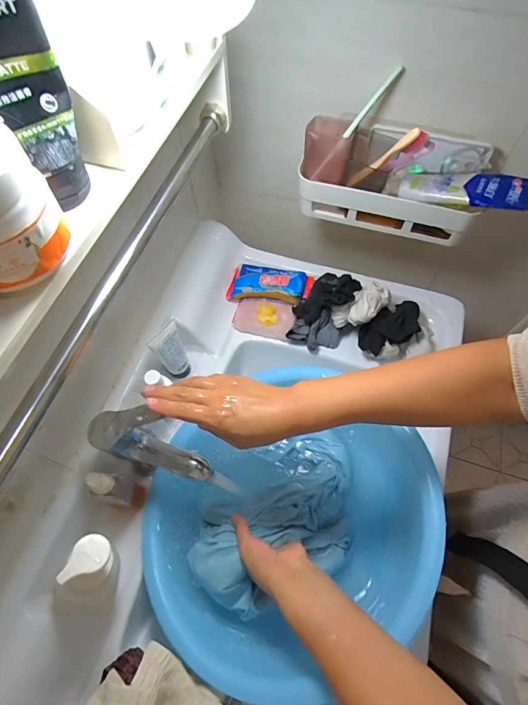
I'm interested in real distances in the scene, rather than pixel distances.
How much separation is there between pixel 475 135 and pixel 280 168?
0.986 ft

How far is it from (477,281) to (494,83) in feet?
1.20

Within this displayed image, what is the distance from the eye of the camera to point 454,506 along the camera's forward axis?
67.5 centimetres

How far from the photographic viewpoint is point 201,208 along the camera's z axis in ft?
2.53

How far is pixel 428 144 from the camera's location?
41.7 centimetres

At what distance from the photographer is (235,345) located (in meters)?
0.68

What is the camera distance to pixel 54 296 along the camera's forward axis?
25.0 centimetres

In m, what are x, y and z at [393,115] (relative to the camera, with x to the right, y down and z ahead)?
(0.180, -0.330, 0.532)

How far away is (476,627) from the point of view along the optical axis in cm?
44.0

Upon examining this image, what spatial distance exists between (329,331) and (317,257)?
0.25 metres

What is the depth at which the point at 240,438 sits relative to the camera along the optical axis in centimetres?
39.8

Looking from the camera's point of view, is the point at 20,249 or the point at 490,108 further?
the point at 490,108

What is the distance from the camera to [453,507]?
0.68m

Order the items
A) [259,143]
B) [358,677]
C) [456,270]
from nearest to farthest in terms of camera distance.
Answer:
[358,677] → [259,143] → [456,270]

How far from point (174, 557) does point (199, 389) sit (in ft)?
0.81

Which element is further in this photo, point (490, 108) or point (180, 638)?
point (490, 108)

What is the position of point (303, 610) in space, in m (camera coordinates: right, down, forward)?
(0.037, 0.246, 0.365)

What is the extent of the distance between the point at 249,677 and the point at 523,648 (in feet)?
0.87

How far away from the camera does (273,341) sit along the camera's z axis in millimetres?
670

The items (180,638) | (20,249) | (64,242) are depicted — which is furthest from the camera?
(180,638)

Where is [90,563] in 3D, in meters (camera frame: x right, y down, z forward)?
(-0.168, 0.204, 0.372)

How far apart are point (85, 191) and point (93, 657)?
0.53 meters

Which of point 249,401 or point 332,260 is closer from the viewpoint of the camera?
point 249,401
